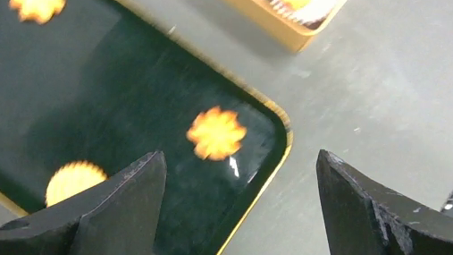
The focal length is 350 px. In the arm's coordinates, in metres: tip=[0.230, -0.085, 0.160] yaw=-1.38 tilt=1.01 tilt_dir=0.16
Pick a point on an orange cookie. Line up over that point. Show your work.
Orange cookie: at (217, 133)
Spot straight below the gripper: (235, 162)
Offset right in the image: about -0.015 m
Offset up in the image: about 0.023 m
Image right, in the arm's axes = (cos(yaw), sin(yaw)) = (cos(-1.38), sin(-1.38)) = (0.190, -0.982)
Image up, in the arm's axes = (-sin(yaw), cos(yaw)) = (0.982, 0.190)
Move = offset right * image right + offset up * image up = -0.015 * (0.190, -0.982) + 0.023 * (0.982, 0.190) = (0.020, 0.019) m
Target = tip + move = (0.230, -0.085) + (0.020, 0.019) = (0.250, -0.066) m
Distance to move = sqrt(0.020^2 + 0.019^2) = 0.028 m
Lined up already (within 0.02 m)? 0.028 >= 0.02, so no
